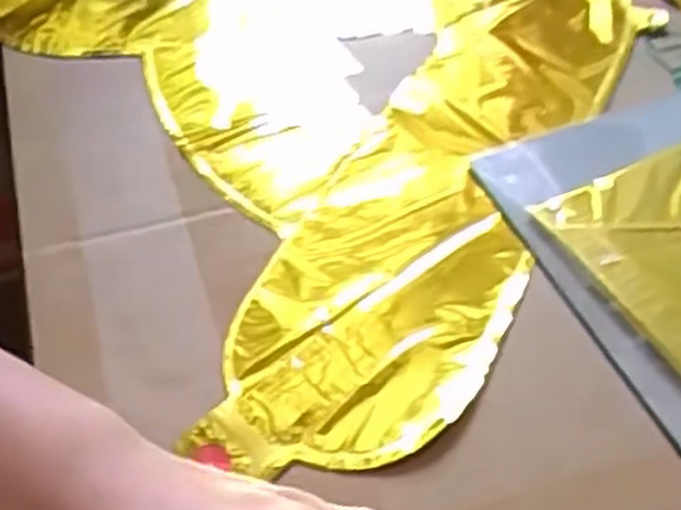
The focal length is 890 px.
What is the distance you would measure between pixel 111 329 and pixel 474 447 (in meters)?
0.162

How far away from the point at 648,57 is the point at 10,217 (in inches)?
25.70

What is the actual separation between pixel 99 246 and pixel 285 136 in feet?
0.371

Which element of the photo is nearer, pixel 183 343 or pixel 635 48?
pixel 183 343

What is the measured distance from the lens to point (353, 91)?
0.490 meters

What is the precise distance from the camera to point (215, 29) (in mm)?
526

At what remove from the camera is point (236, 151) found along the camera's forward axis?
18.01 inches

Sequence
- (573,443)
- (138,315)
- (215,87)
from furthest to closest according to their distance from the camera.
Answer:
(215,87), (138,315), (573,443)

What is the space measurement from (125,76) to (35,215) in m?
0.111

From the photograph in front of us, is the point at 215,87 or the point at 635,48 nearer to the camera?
the point at 215,87

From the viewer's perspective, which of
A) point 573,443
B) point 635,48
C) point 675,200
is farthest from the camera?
point 635,48

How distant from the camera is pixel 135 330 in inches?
15.12

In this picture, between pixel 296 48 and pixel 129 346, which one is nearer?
pixel 129 346

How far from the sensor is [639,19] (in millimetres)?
548

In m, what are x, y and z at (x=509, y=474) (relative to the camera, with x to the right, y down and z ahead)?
(0.065, 0.085, 0.343)

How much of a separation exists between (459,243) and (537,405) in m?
0.094

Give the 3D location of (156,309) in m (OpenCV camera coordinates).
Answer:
(-0.082, 0.024, 0.392)

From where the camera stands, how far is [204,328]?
38.0 centimetres

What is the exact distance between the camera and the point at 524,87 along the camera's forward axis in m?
0.524

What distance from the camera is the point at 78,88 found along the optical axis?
49.0 cm

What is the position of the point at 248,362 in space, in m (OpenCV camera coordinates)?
(-0.040, 0.046, 0.377)

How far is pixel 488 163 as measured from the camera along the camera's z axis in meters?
0.451
